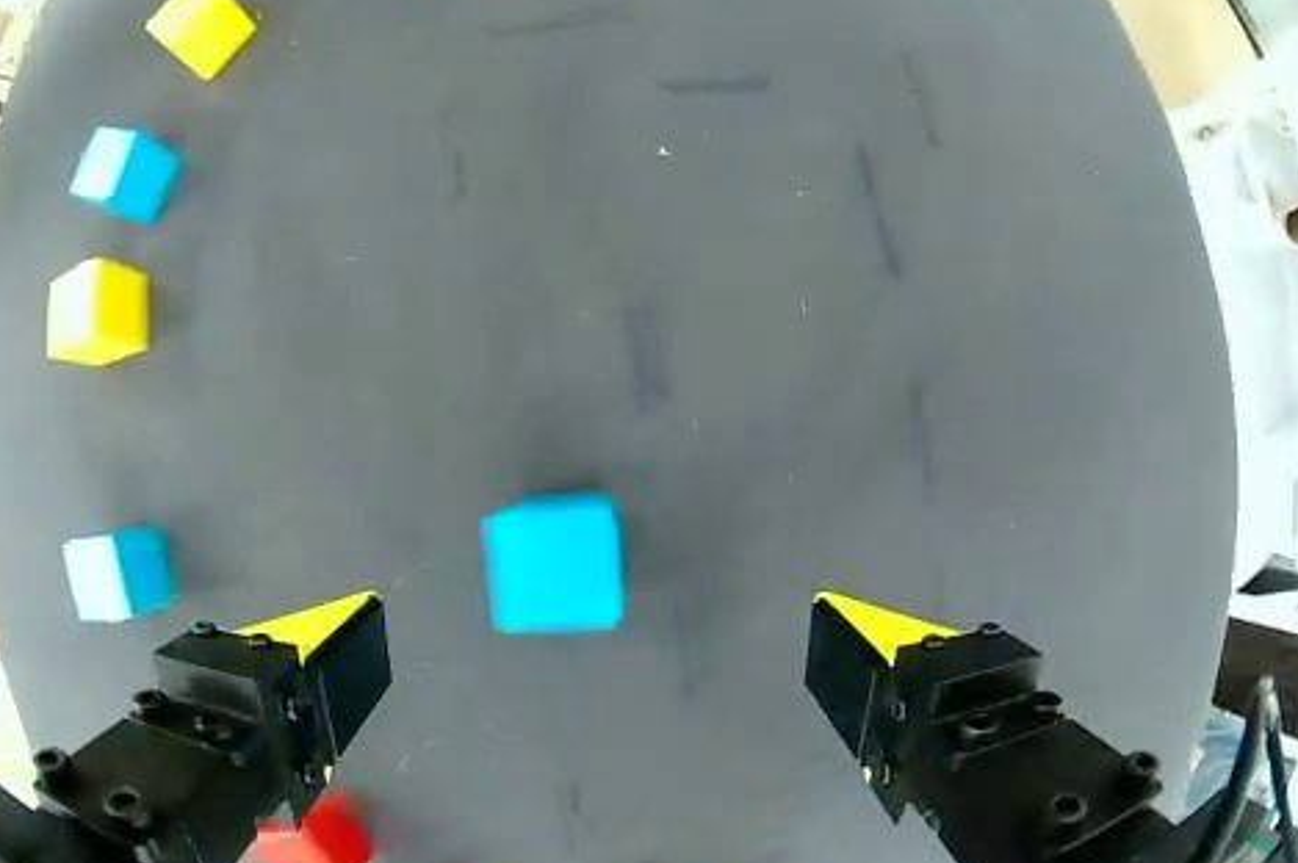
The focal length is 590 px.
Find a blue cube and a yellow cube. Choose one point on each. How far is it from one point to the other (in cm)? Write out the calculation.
Blue cube: pixel (554, 568), depth ≈ 13.5 cm
Yellow cube: pixel (203, 23), depth ≈ 14.9 cm
Difference in the image plane ≈ 23.8 cm
Depth difference = 14.9 - 13.5 = 1.4 cm
Distance = √(difference in the image plane² + depth difference²) = √(23.8² + 1.4²) = 23.8 cm
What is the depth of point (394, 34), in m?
0.17
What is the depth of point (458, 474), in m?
0.17
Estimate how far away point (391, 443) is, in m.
0.17
